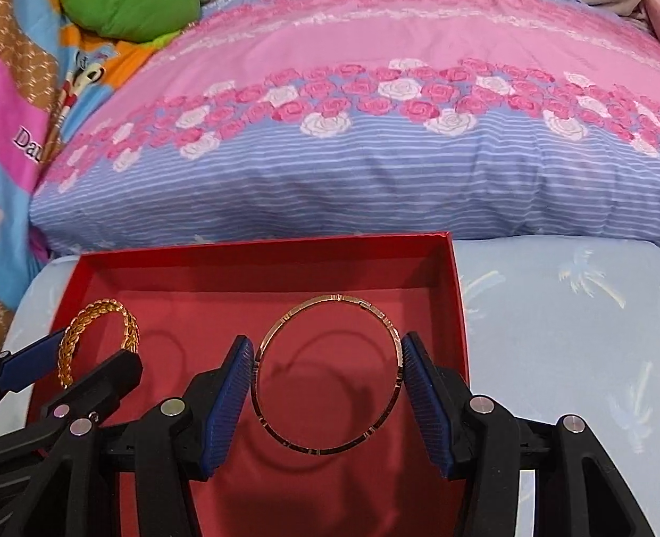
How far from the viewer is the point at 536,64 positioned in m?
0.252

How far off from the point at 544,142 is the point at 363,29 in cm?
29.4

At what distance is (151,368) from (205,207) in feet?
0.416

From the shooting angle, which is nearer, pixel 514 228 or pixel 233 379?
pixel 233 379

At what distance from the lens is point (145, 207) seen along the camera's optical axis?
0.249m

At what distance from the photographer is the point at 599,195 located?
0.174 m

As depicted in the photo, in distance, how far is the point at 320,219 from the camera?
234 millimetres

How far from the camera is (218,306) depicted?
0.655ft

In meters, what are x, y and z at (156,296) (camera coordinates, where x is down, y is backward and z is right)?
(0.021, -0.214, -0.125)

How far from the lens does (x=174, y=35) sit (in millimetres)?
519

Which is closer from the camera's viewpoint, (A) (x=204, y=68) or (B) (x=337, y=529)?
(B) (x=337, y=529)

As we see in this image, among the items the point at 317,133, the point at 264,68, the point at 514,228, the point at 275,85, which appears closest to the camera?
the point at 514,228

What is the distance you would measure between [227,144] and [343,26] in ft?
0.909

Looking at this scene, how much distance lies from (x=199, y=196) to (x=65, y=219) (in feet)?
0.651

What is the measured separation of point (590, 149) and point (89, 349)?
0.400 m

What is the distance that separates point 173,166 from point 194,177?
0.031m

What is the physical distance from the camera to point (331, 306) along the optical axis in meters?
0.186

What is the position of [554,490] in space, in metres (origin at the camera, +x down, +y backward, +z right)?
(0.050, -0.048, 0.051)

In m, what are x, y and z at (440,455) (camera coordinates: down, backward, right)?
(0.046, -0.069, 0.027)

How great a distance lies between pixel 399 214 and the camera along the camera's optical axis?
0.722 feet

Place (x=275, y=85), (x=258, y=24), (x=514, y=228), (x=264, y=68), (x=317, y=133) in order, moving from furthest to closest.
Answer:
(x=258, y=24)
(x=264, y=68)
(x=275, y=85)
(x=317, y=133)
(x=514, y=228)

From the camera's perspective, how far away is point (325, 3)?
0.454m

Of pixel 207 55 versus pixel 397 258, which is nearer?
pixel 397 258
